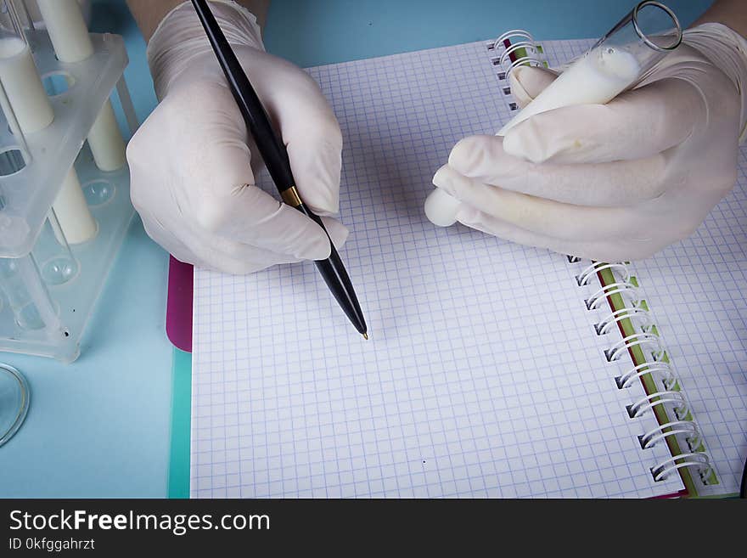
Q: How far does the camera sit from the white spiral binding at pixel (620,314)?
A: 38.2 cm
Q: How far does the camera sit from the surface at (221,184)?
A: 35.1 cm
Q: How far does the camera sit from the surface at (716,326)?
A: 38.4 cm
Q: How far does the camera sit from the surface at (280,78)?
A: 38.6 cm
